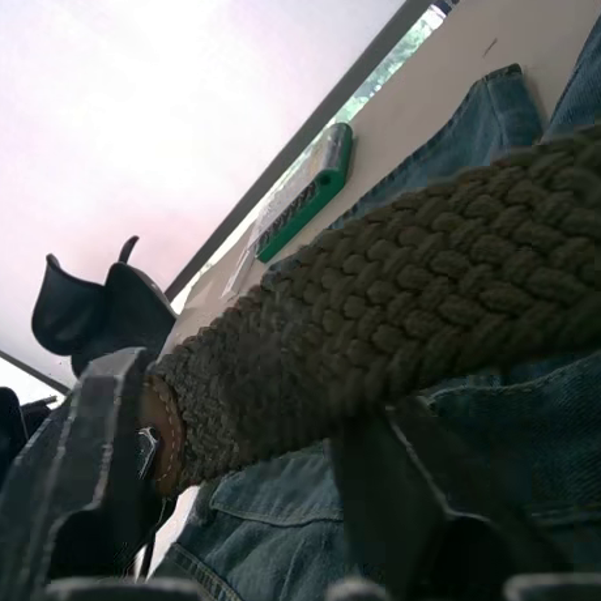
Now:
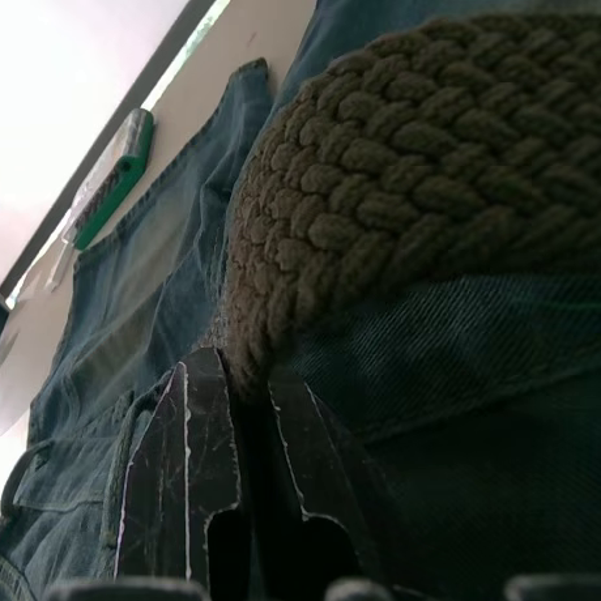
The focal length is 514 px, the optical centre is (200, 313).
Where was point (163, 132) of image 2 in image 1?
[368, 146]
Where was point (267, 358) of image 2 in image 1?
on the gripper
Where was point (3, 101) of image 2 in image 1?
[193, 116]
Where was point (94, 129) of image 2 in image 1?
[277, 146]
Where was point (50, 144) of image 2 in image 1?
[231, 159]
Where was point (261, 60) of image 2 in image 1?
[515, 67]
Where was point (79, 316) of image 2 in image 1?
hidden
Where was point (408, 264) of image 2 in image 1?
on the gripper
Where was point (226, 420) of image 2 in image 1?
on the gripper
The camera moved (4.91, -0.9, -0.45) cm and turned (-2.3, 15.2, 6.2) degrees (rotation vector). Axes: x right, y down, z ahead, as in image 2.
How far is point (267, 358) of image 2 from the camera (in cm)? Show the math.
Match in image 1: it moves with the camera, so can't triangulate
Depth by eye ≈ 7.4 cm
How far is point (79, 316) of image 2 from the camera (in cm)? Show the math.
Match in image 1: hidden, so can't triangulate
Depth by eye ≈ 47.6 cm
